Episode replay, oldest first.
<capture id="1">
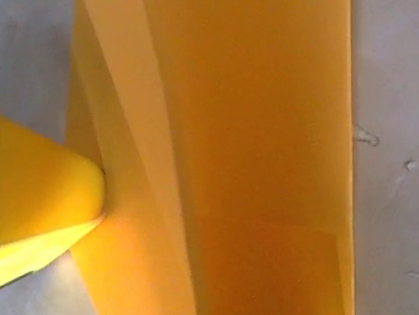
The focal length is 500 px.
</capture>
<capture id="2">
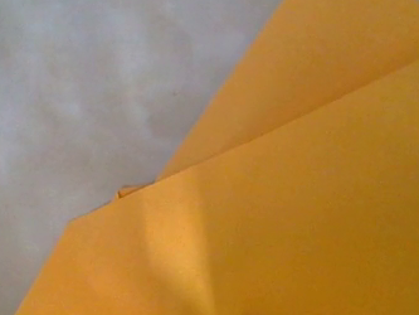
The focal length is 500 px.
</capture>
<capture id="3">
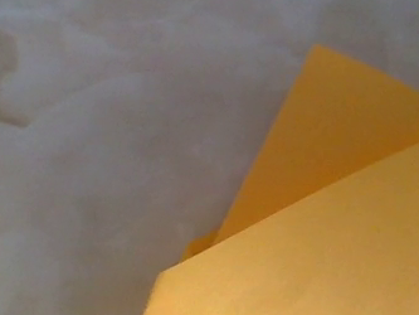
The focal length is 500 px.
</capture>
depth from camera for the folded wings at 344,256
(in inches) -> 4.3
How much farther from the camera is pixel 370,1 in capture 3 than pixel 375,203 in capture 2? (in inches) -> 2.2
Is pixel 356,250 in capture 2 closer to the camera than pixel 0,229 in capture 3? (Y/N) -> Y
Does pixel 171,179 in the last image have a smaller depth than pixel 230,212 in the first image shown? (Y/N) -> N
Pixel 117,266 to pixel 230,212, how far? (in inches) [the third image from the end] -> 1.6
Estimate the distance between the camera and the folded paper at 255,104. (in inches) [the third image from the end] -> 4.0
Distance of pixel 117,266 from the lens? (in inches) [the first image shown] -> 5.0
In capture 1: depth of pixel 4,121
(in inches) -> 4.5
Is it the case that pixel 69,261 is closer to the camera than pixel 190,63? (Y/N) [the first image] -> N
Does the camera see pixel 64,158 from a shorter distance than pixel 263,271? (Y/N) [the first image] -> N
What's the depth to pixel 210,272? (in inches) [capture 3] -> 4.1
